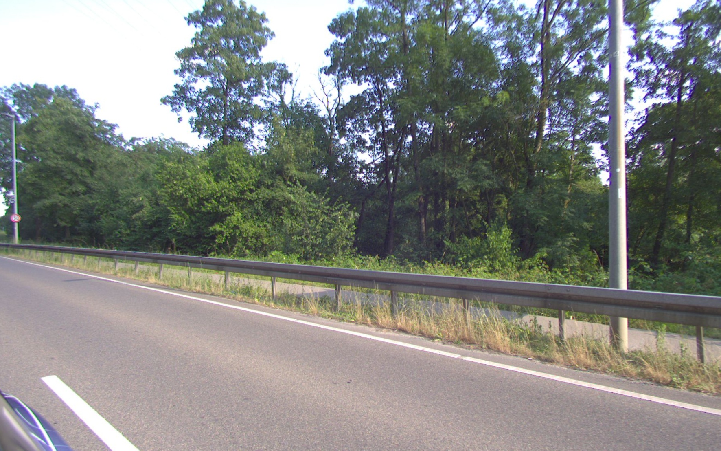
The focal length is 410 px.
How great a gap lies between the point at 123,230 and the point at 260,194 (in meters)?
13.2

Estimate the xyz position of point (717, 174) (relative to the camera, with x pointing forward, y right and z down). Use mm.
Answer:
(15360, 13567, -1863)

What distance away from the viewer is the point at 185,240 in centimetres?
2087

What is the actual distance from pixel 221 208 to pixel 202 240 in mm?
4503

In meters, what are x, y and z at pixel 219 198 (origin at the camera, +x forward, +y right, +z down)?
(18.29, -6.34, -1.17)

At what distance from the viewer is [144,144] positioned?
4718 cm

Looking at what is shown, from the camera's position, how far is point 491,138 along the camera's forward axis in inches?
732

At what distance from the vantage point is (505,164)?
2045 cm

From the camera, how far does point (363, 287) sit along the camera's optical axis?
700 cm

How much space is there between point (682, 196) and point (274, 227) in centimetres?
1693

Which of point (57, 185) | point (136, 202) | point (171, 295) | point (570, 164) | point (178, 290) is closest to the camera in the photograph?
point (171, 295)

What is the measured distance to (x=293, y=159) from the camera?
1850 cm

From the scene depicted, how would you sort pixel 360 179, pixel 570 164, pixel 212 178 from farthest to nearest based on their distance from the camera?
pixel 360 179, pixel 212 178, pixel 570 164

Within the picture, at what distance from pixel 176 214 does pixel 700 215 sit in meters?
24.4

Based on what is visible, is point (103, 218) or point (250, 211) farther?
point (103, 218)

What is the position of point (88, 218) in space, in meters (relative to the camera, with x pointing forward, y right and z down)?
(33.35, -22.20, -0.57)

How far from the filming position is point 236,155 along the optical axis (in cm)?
1975

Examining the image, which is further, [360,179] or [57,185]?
[57,185]

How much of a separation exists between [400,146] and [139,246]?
60.8ft

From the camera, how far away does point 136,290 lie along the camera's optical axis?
35.7ft

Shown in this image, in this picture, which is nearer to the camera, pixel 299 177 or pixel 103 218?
pixel 299 177

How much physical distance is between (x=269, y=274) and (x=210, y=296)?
5.77 ft

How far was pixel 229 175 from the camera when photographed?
20.1 meters
